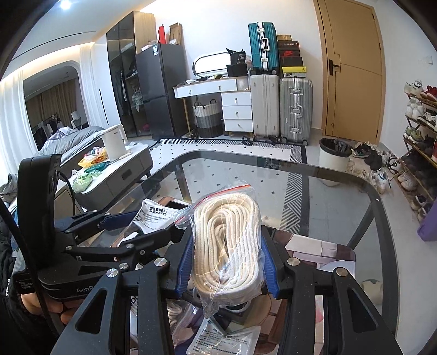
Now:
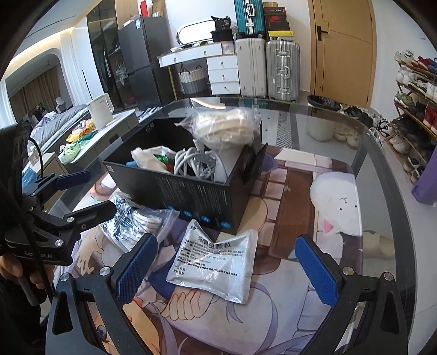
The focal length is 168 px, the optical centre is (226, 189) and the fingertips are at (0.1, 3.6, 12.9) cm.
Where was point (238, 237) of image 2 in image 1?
[245, 332]
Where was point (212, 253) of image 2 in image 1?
[224, 338]
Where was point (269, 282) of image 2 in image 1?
out of view
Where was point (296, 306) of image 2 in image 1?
out of view
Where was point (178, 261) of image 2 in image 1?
[196, 343]
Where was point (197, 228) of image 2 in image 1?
[213, 322]
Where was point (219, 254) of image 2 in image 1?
[229, 340]
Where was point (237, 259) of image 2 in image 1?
[243, 345]
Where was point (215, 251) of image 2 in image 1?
[226, 338]
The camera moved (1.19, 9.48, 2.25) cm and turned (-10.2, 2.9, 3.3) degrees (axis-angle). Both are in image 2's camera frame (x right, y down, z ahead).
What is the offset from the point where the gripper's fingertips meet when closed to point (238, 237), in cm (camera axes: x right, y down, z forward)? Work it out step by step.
In image 1: (245, 332)
Lens distortion: too large to triangulate
Estimated depth ≈ 14.8 cm
Right of the camera ≈ 1.1 cm
Down from the camera ≈ 4.4 cm
From the fingertips = (right, down, depth) - fingertips = (1.1, 4.4, 14.8) - (0.1, 3.6, 12.9) = (1.0, 0.8, 1.9) cm
Is that point where the fingertips would close? no
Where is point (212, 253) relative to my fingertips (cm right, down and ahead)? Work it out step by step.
In image 1: (224, 338)
Lens distortion: too large to triangulate
Estimated depth ≈ 15.2 cm
Right of the camera ≈ -1.4 cm
Down from the camera ≈ 6.1 cm
From the fingertips = (right, down, depth) - fingertips = (-1.4, 6.1, 15.2) - (0.1, 3.6, 12.9) = (-1.5, 2.5, 2.3) cm
Is that point where the fingertips would close? no
